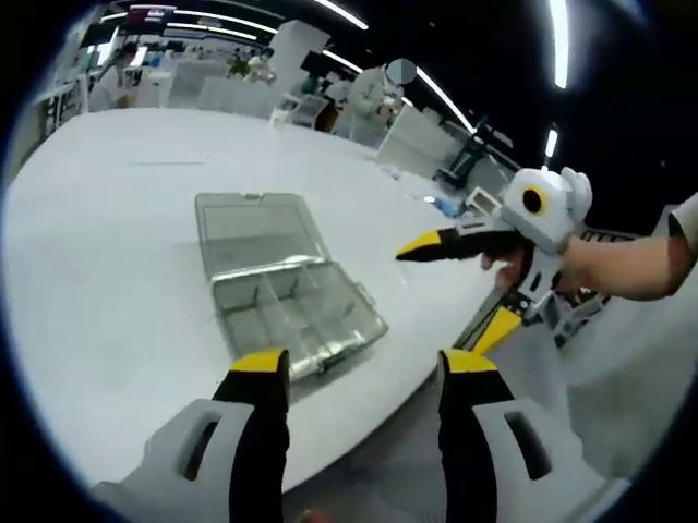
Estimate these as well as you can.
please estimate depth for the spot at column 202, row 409 2.0 inches
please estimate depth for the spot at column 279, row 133 33.6 inches
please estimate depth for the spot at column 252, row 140 25.9 inches
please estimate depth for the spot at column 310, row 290 10.2 inches
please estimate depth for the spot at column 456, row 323 16.2 inches
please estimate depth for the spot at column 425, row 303 16.4 inches
